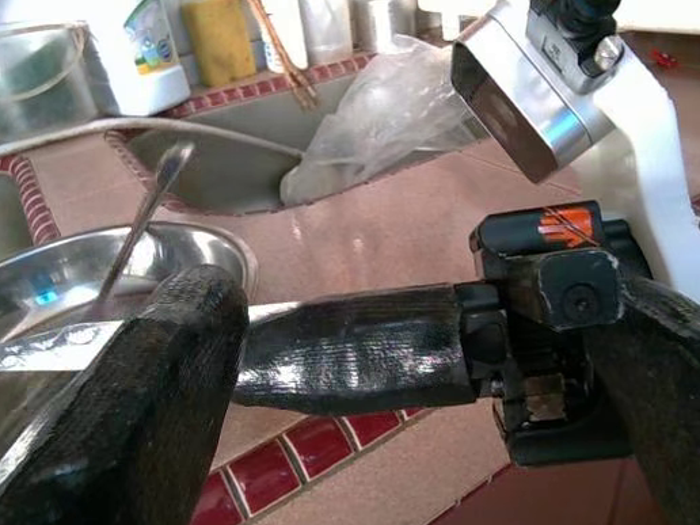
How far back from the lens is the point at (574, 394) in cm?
12.8 centimetres
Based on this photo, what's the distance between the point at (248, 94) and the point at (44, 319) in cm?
43.7 centimetres
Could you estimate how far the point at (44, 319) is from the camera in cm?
24.6 centimetres
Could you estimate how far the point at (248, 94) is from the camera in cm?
62.5 centimetres
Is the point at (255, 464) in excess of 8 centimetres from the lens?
yep
